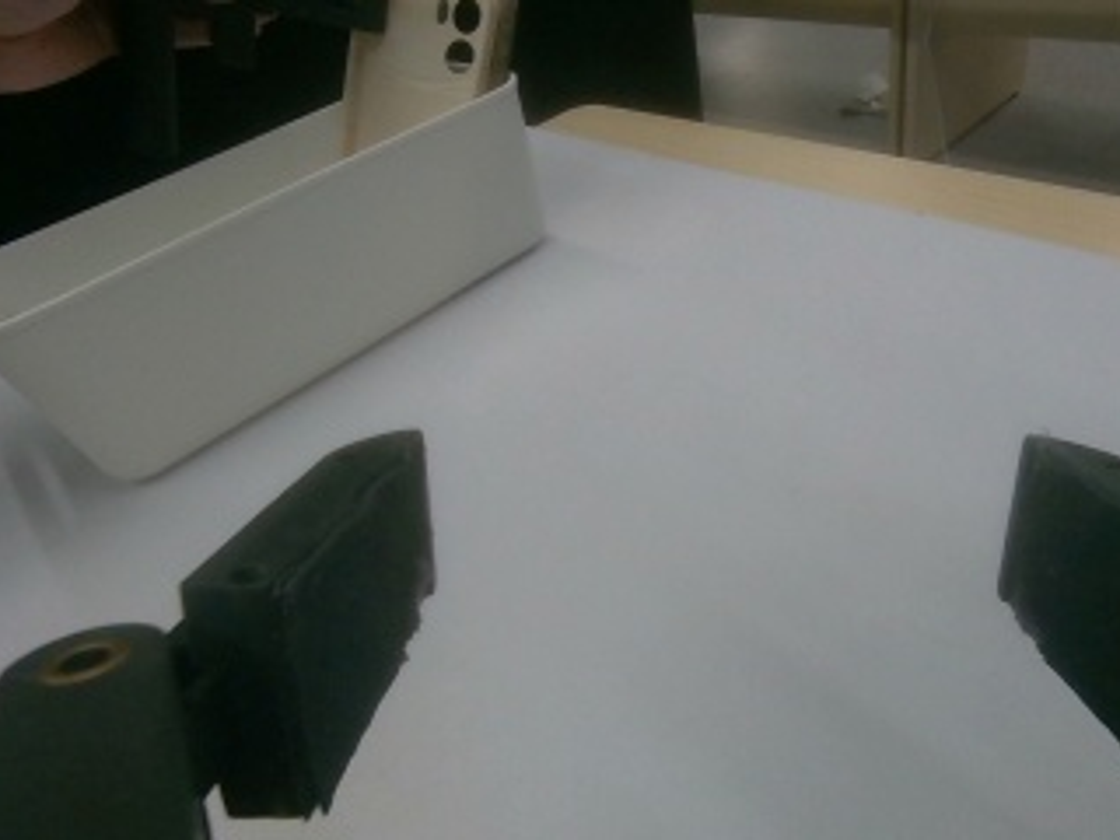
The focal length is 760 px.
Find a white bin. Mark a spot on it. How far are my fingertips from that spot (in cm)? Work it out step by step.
Where the fingertips would meet: at (706, 464), depth ≈ 11.2 cm
White bin: at (155, 323), depth ≈ 32.3 cm
Forward = object depth − fingertip depth = 32.3 − 11.2 = 21.1 cm
Right of the fingertips ≈ -21.9 cm
Down from the fingertips ≈ -4.8 cm
Distance = √(forward² + right² + down²) = √(21.1² + (-21.9)² + (-4.8)²) = 30.8 cm
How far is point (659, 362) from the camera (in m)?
0.352
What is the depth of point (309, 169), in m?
0.442
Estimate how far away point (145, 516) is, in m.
0.334
